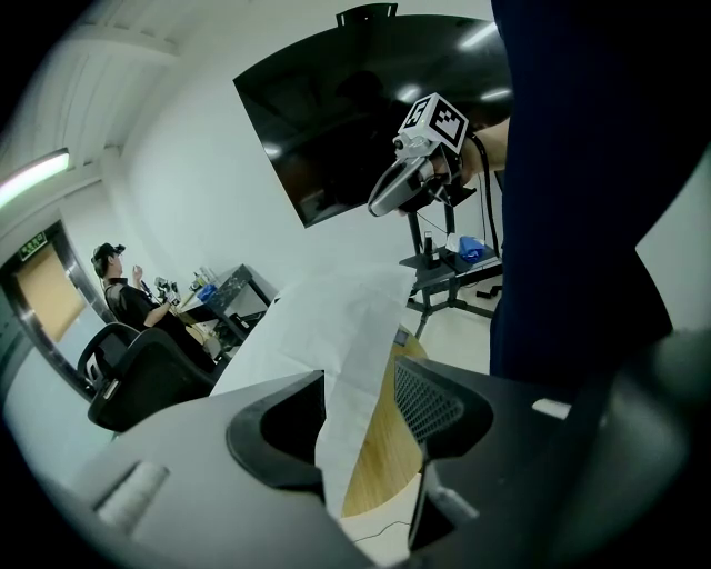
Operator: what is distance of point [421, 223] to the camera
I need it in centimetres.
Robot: 108 centimetres.
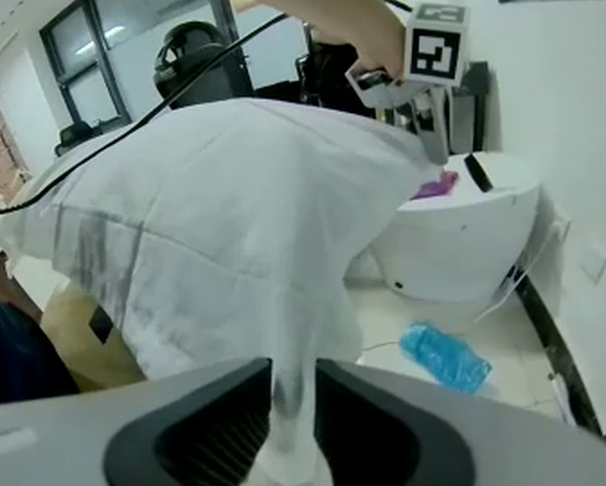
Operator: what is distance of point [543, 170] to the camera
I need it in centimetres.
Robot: 74 centimetres.
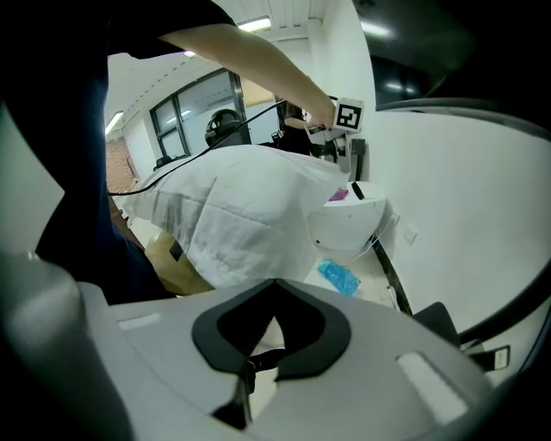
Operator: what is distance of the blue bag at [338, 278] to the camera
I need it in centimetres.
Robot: 82 centimetres.
